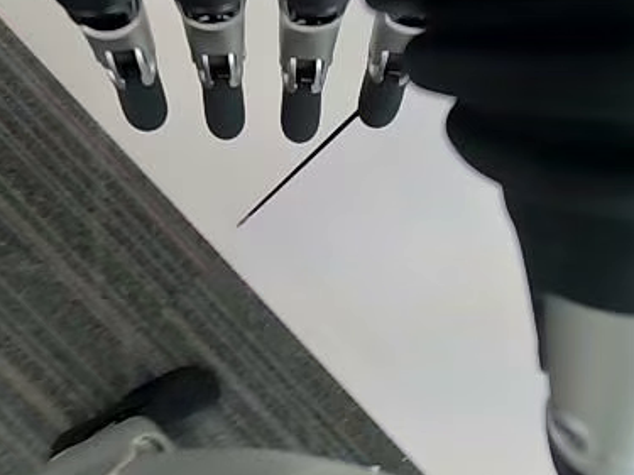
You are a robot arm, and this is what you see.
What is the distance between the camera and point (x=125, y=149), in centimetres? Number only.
66.2

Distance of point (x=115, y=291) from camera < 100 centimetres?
Yep.

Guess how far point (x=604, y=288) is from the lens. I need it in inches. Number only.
2.4

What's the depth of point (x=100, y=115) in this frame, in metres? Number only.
0.643

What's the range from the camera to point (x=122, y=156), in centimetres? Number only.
66.1

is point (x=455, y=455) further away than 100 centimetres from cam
Nope.

